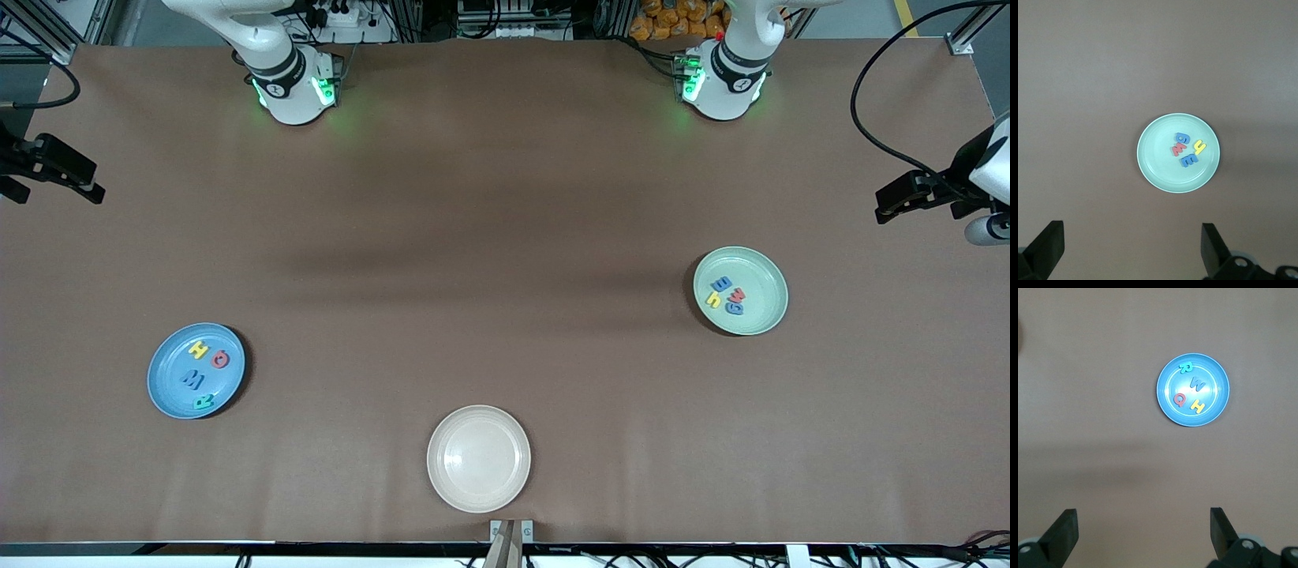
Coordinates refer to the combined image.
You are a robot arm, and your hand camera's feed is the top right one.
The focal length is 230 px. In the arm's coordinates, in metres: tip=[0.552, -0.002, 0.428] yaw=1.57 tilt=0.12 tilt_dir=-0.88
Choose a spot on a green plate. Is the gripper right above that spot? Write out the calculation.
Green plate: at (1156, 165)
Going straight down, the gripper lands at: (1159, 142)
Gap right in the picture ≈ -0.010 m
Gap up in the picture ≈ -0.058 m
Picture right, in the arm's axes = (cos(yaw), sin(yaw)) = (cos(1.57), sin(1.57)) = (0.001, 1.000)
Picture up, in the arm's axes = (-sin(yaw), cos(yaw)) = (-1.000, 0.001)
Move = gap right * picture right + gap up * picture up = -0.010 * (0.001, 1.000) + (-0.058) * (-1.000, 0.001) = (0.058, -0.010) m
New position = tip + move = (0.552, -0.002) + (0.058, -0.010) = (0.610, -0.012) m
Distance to move = sqrt(0.058^2 + (-0.010)^2) = 0.059 m
Lined up (within 0.02 m)? 0.059 >= 0.02, so no
